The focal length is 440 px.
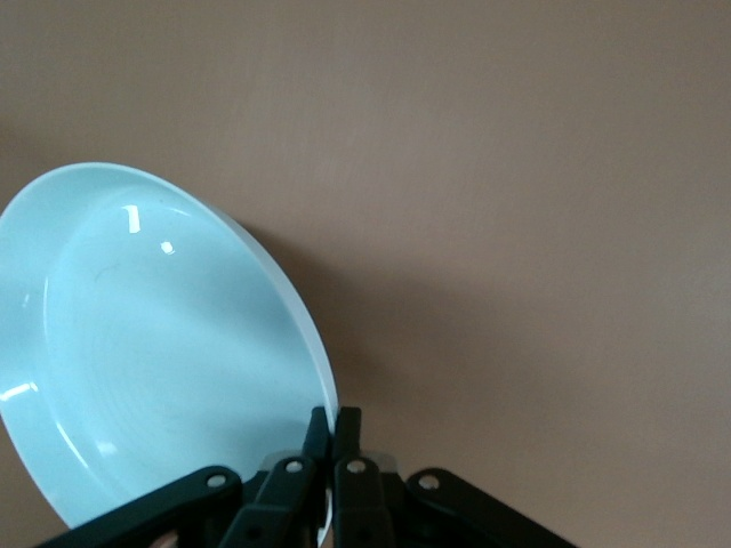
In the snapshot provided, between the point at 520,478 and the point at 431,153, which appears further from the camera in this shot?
the point at 520,478

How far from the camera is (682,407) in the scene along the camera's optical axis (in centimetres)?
28.5

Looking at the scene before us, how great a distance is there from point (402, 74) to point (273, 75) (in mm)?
73

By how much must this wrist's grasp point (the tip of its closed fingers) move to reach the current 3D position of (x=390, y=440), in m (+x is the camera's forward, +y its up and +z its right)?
(0.119, -0.046, 0.025)

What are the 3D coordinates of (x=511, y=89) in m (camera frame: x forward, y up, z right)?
(0.252, 0.107, 0.082)

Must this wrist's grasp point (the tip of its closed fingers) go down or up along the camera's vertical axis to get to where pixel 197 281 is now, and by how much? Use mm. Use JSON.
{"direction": "up", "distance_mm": 58}

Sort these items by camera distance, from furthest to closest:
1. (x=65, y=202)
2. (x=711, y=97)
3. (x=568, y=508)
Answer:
(x=568, y=508)
(x=711, y=97)
(x=65, y=202)

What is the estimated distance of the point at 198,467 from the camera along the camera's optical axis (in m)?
0.171

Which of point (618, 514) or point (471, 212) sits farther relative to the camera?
point (618, 514)

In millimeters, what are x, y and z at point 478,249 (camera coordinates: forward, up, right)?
(266, 16, 66)

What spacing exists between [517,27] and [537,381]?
0.211 meters

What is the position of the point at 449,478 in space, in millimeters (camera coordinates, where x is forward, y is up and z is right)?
(110, -51, 20)

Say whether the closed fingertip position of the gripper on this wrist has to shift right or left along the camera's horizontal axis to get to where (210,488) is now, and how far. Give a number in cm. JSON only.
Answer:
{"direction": "left", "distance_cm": 2.7}

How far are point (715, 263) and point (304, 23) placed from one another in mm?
284

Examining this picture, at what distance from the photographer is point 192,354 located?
16.0 cm

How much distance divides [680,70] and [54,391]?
353mm

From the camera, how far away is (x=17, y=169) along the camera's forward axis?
252mm

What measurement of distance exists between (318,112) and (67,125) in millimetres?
143

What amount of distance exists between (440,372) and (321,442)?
0.155m

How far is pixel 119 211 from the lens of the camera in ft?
0.499

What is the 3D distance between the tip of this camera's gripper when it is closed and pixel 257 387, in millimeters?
35

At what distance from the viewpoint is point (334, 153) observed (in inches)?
10.04

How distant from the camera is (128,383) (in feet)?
0.548

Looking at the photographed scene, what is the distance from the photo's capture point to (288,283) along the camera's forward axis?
0.152 metres

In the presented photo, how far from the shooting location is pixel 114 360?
0.166 m

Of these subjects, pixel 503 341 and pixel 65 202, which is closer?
pixel 65 202

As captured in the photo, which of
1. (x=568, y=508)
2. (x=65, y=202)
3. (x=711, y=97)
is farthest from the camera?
(x=568, y=508)
